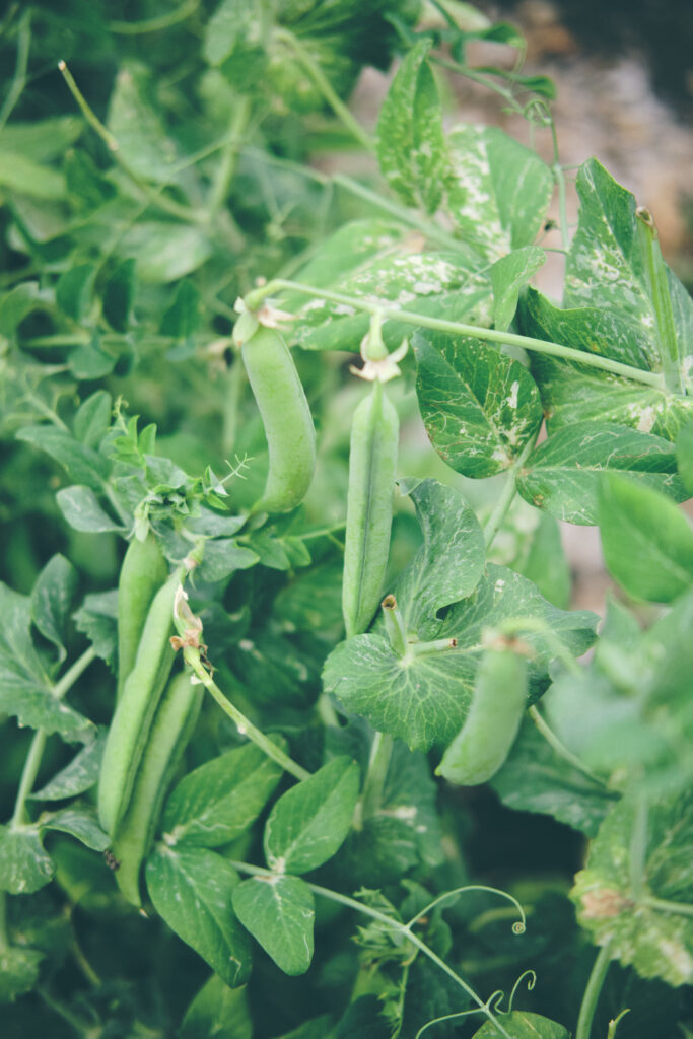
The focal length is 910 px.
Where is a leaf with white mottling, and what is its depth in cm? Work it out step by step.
Pixel: (413, 132)
Opposite edges: (413, 47), (415, 207)
Apparent size = √((415 − 413)² + (207 − 47)²) = 160 px
Actual size ≈ 5.1 cm
Depth = focal length × actual size / apparent size = 910 × 5.1 / 160 = 29.0 cm
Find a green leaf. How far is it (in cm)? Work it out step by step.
Pixel: (449, 673)
Opposite edges: (344, 705), (592, 614)
Apparent size = √((592 − 344)² + (705 − 614)²) = 264 px
Actual size ≈ 6.8 cm
Depth = focal length × actual size / apparent size = 910 × 6.8 / 264 = 23.4 cm
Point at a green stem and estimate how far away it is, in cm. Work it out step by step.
Pixel: (461, 329)
Opposite edges: (249, 294), (660, 375)
Apparent size = √((660 − 249)² + (375 − 294)²) = 419 px
Actual size ≈ 10.8 cm
Depth = focal length × actual size / apparent size = 910 × 10.8 / 419 = 23.5 cm
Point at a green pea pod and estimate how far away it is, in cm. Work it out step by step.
Pixel: (136, 707)
Opposite edges: (102, 828), (178, 570)
Apparent size = √((178 − 102)² + (828 − 570)²) = 269 px
Actual size ≈ 7.3 cm
Depth = focal length × actual size / apparent size = 910 × 7.3 / 269 = 24.7 cm
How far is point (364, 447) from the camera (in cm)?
22.2
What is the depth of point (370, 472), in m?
0.226
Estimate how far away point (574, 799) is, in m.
0.290
